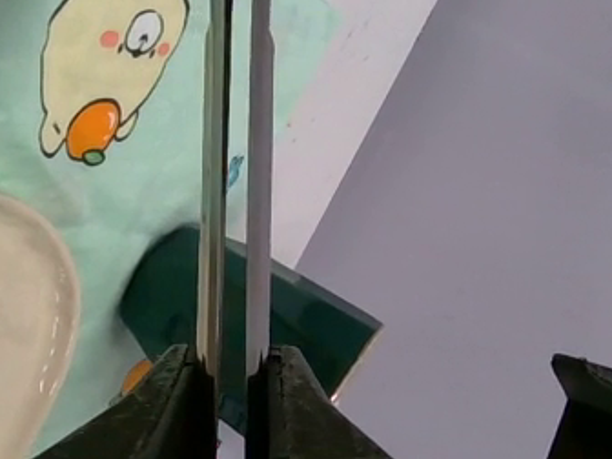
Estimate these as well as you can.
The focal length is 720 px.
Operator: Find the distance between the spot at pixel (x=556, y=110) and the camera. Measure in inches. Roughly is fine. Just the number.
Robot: 26
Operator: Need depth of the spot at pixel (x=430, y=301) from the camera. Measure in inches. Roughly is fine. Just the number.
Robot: 28
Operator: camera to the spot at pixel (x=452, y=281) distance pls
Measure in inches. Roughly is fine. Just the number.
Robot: 27
